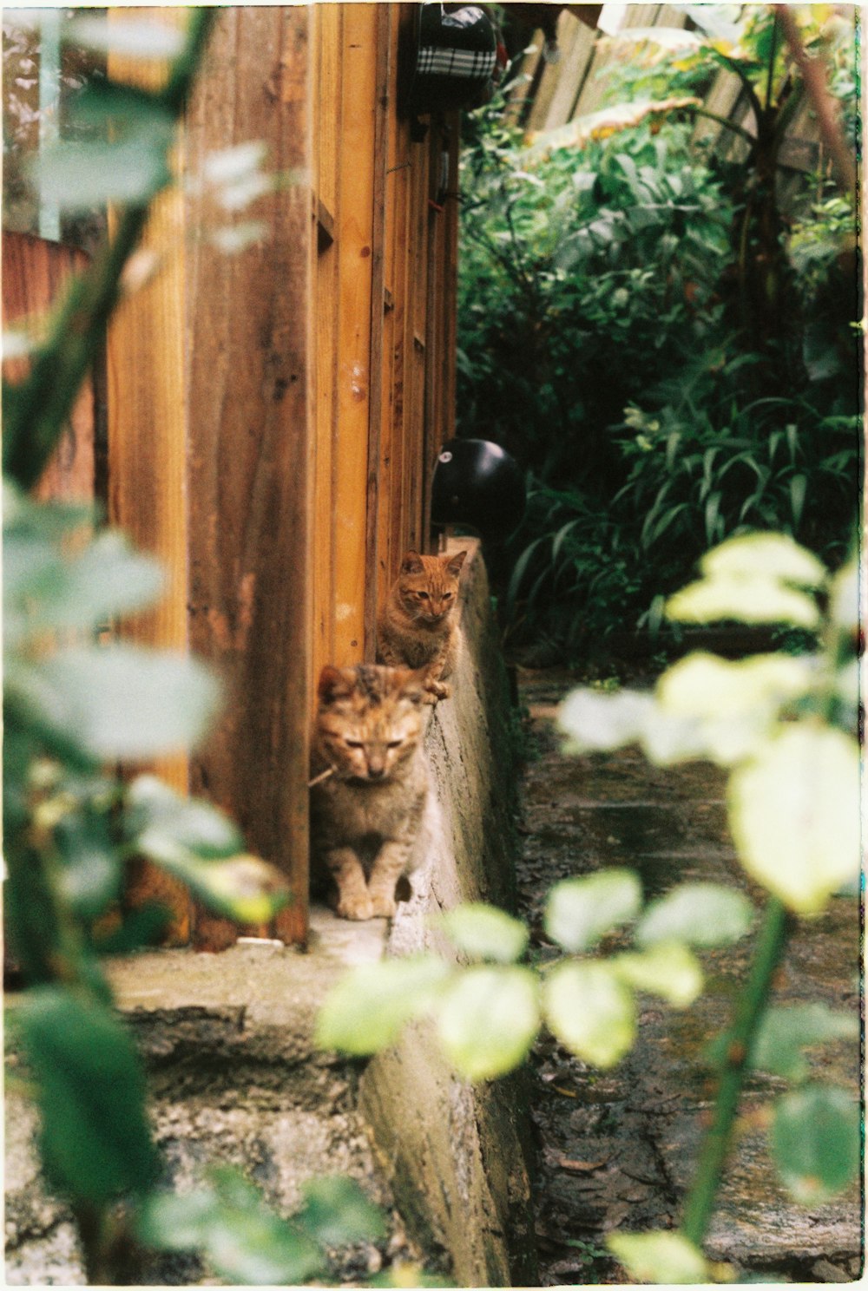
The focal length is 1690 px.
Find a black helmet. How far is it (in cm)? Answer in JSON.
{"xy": [478, 488], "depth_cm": 384.0}
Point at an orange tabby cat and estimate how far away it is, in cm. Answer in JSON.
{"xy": [367, 783], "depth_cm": 192.2}
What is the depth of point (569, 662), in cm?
551.2
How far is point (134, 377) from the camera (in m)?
1.621
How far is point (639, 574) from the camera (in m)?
5.489
